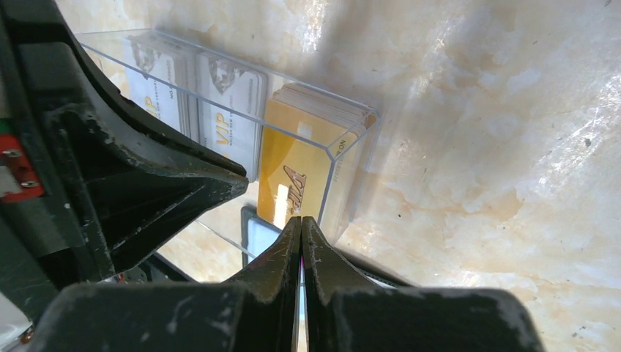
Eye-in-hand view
Range to the point at [72, 82]?
about 7.3 centimeters
What distance separates the point at [395, 157] from the camera?
about 18.6 centimeters
What depth does the camera see the point at [430, 207] at?
about 18.8 centimeters
